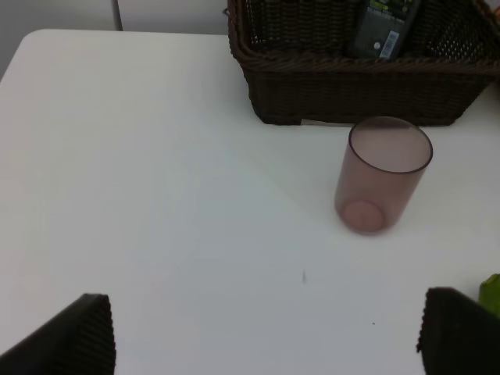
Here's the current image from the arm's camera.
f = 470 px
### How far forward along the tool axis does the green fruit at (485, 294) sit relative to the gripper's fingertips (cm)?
The axial distance from the jaws to the green fruit at (485, 294) is 22.3 cm.

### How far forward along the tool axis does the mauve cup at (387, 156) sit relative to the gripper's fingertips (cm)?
The axial distance from the jaws to the mauve cup at (387, 156) is 29.9 cm.

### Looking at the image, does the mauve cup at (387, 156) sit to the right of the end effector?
yes

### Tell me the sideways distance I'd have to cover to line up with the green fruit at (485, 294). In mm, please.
Laterally, the green fruit at (485, 294) lies away from the gripper tips by 187 mm to the right.

